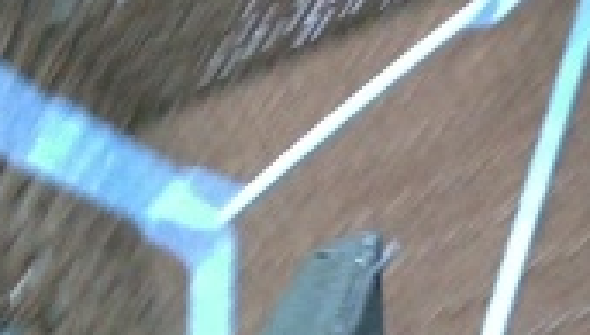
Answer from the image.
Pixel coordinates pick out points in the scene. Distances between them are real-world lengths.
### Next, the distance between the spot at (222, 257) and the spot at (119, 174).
approximately 61 mm

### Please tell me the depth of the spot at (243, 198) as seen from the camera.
approximately 341 mm

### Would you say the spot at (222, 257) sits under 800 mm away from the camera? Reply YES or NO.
YES

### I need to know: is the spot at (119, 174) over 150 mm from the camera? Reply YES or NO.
YES

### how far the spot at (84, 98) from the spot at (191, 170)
approximately 53 mm

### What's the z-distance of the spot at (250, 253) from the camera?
approximately 323 mm

